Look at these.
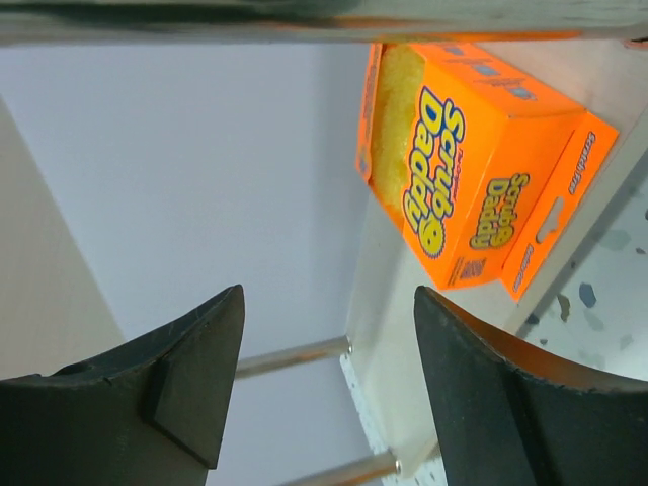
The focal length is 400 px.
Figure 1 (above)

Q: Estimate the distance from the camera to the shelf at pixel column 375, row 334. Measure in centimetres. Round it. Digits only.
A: 45
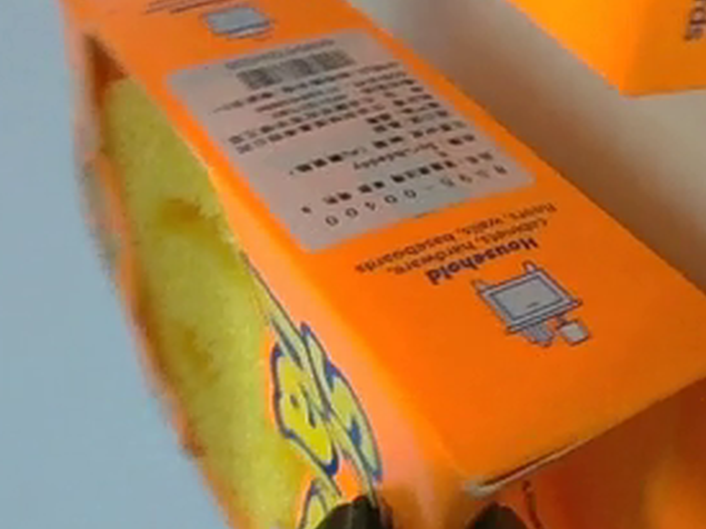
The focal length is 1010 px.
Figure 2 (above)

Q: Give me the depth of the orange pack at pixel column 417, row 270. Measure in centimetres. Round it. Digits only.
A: 13
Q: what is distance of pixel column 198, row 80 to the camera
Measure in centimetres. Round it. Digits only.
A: 16
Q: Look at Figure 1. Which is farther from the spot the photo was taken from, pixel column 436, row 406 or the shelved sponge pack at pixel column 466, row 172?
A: shelved sponge pack at pixel column 466, row 172
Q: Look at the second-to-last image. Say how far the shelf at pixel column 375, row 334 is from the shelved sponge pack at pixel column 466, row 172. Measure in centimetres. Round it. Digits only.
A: 30
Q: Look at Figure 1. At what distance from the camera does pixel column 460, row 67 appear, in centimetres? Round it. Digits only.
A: 18
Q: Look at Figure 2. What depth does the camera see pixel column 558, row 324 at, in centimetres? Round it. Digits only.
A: 12
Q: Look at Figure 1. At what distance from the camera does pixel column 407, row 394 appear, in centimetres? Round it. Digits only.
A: 39
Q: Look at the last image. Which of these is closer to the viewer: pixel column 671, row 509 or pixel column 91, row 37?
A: pixel column 671, row 509
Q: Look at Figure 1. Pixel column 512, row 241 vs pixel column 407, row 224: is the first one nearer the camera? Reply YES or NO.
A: YES
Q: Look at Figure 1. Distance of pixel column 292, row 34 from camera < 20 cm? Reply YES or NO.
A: YES
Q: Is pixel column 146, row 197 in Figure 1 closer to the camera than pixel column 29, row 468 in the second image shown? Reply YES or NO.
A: YES
